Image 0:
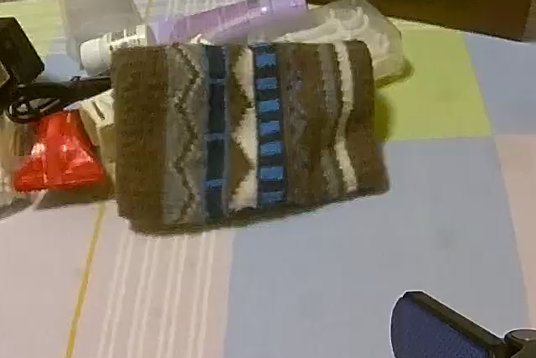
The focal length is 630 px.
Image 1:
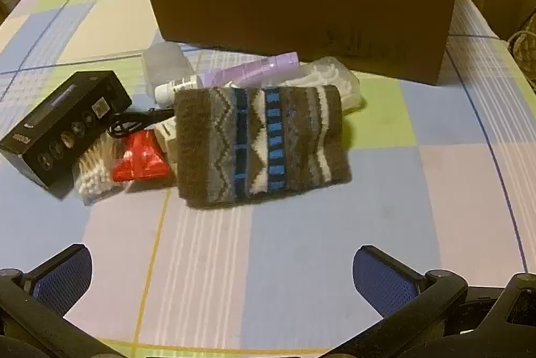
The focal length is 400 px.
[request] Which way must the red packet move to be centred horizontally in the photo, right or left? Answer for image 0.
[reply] Right
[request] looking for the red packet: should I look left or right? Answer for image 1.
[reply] Left
